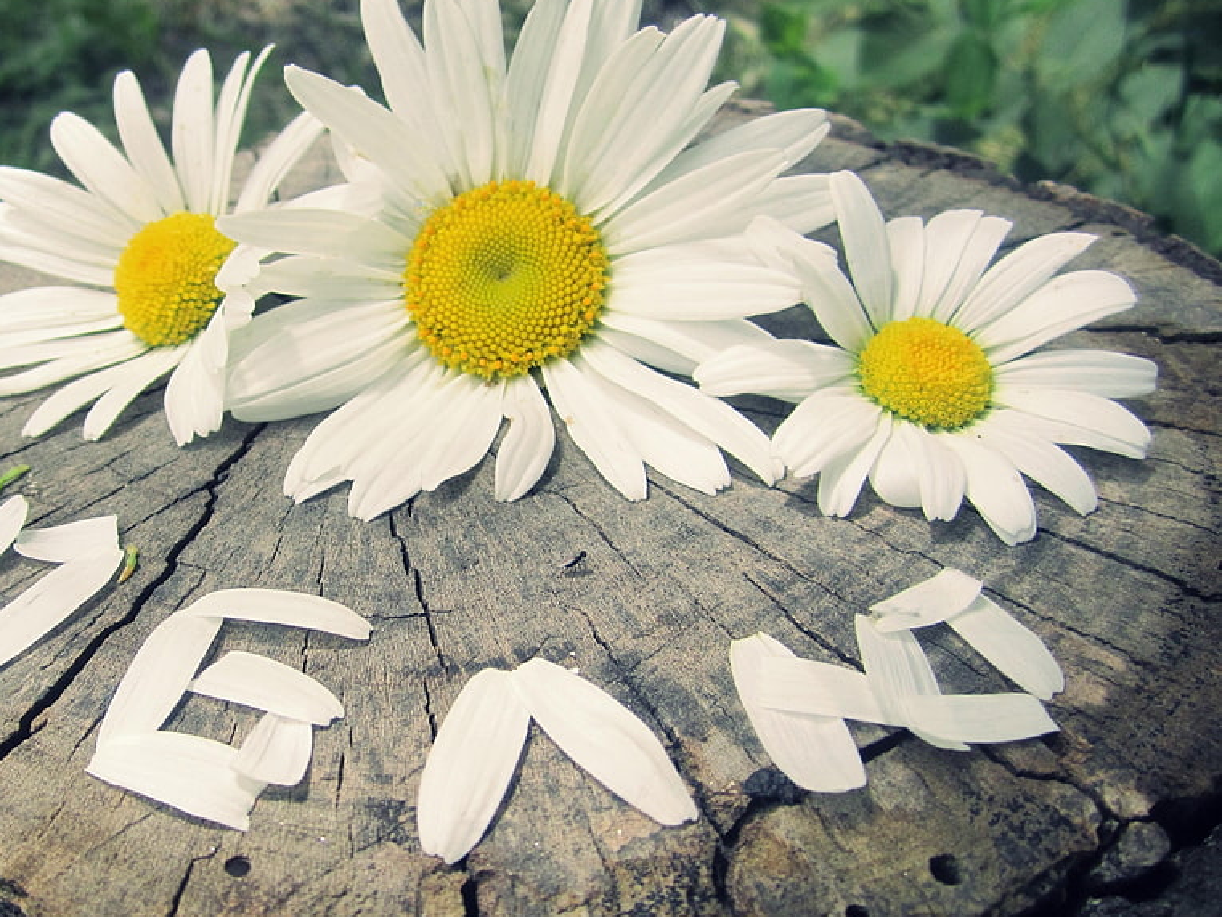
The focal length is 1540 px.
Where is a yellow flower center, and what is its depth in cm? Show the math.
Pixel: (505, 280)
Edges: (416, 328), (598, 232)
Size in the image = √((598 - 416)² + (328 - 232)²) = 206 px
Real size ≈ 2.7 cm
Depth = focal length × real size / size in the image = 1540 × 2.7 / 206 = 20.2 cm
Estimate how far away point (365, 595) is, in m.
0.18
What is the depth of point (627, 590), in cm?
18.0
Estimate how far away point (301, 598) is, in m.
0.18
